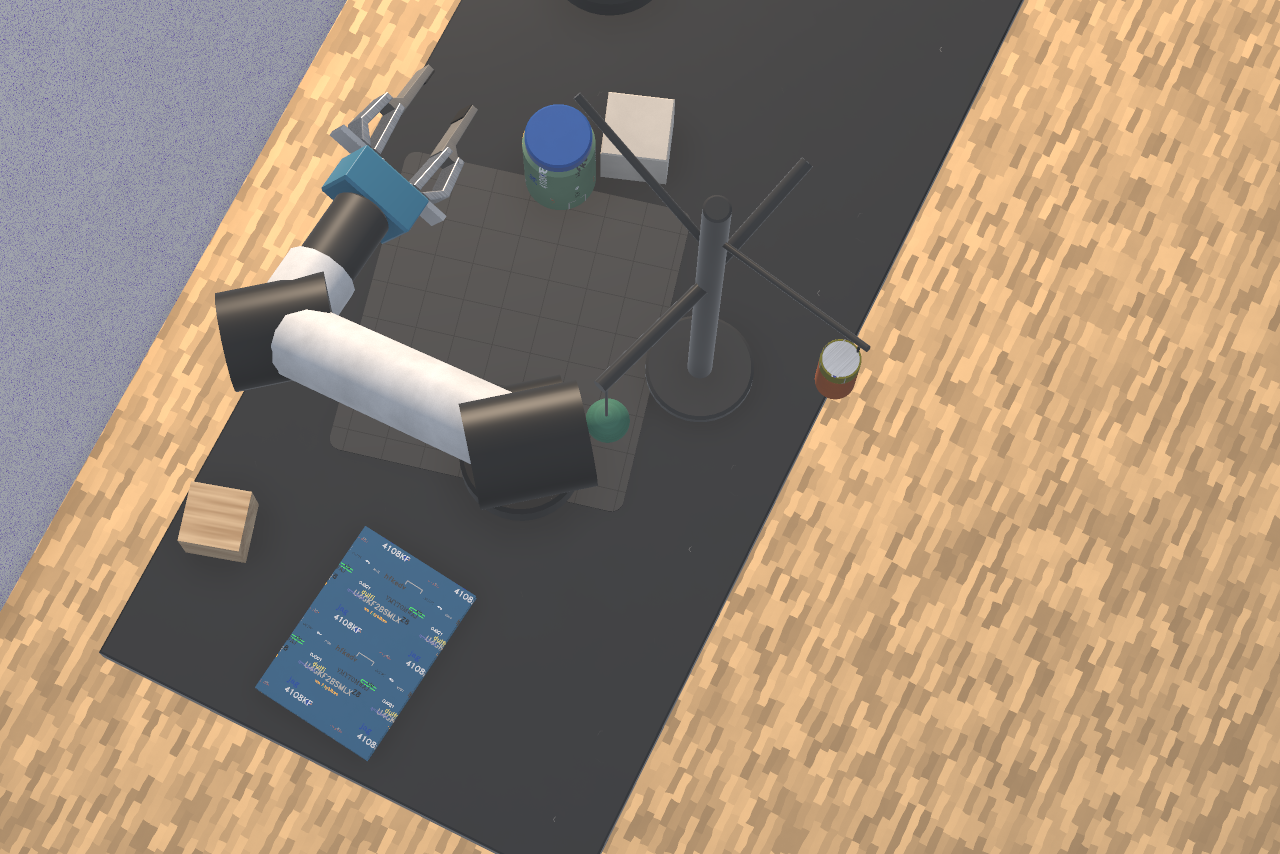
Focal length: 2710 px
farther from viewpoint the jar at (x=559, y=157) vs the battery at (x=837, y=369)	jar
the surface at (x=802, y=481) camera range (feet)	11.4
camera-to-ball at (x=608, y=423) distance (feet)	7.9
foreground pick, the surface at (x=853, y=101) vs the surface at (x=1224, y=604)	surface at (x=853, y=101)
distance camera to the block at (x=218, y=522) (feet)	8.2
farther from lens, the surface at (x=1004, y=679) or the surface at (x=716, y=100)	surface at (x=1004, y=679)
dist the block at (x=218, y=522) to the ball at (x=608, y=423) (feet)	1.3
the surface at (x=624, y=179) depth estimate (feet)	8.7
